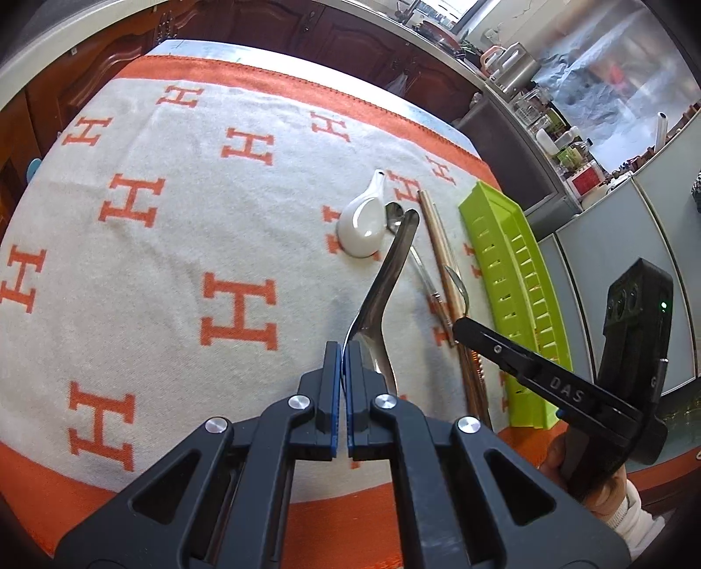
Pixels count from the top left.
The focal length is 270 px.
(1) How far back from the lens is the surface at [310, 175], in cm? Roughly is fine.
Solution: 23
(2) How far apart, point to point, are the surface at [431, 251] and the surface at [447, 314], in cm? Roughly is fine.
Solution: 7
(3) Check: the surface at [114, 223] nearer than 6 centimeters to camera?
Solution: no
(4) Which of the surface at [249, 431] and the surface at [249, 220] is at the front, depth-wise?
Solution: surface at [249, 431]
